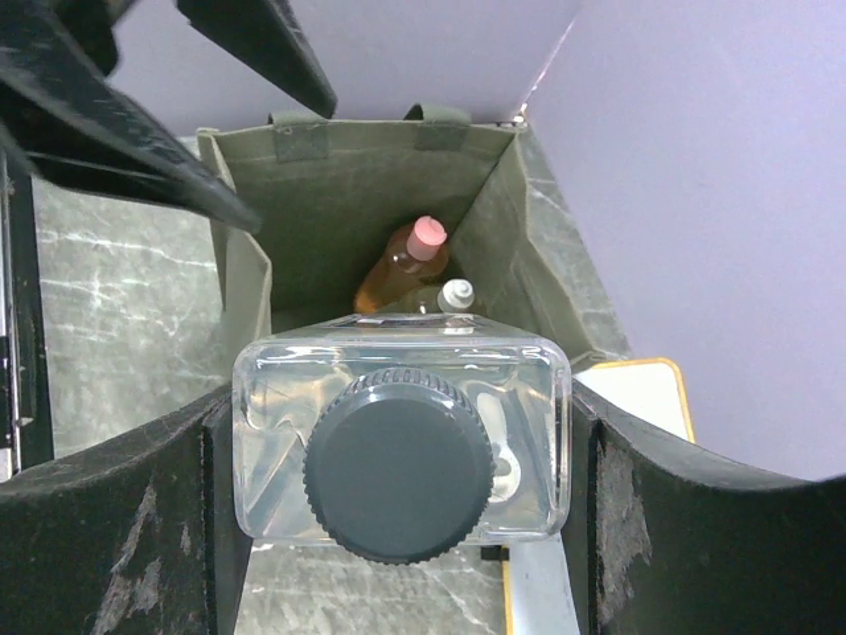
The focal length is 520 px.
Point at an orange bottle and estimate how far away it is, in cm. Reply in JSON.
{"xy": [415, 257], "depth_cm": 49.2}
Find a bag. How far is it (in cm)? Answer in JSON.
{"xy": [333, 185], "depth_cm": 43.3}
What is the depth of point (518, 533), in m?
0.109
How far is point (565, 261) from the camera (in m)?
0.777
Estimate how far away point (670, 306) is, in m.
0.679
